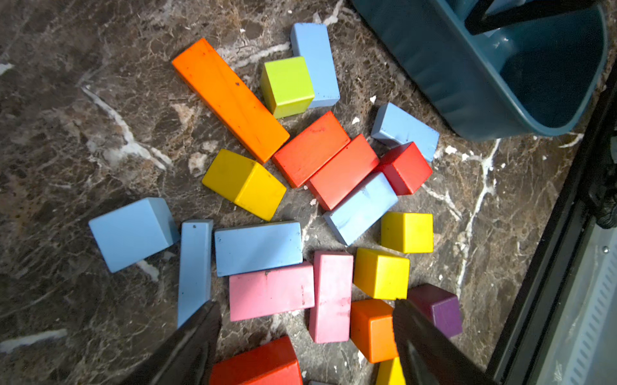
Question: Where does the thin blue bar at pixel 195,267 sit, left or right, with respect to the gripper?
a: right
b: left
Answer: b

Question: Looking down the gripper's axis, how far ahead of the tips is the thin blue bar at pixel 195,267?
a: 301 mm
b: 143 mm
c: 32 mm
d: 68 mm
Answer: c

